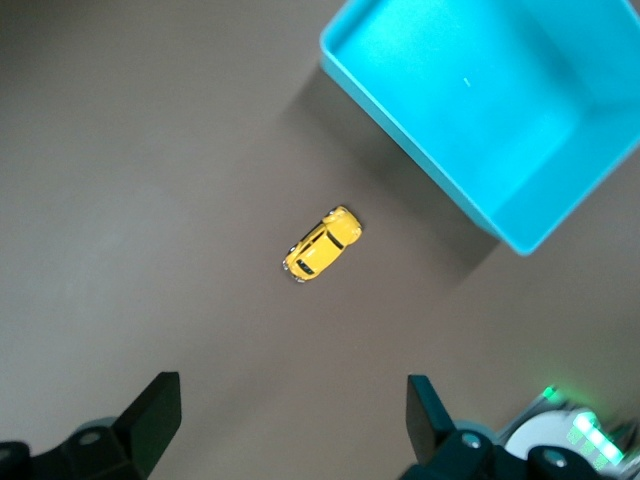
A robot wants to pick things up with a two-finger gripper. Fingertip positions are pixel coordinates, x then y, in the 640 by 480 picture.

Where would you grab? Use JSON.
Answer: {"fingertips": [[300, 220], [337, 269]]}

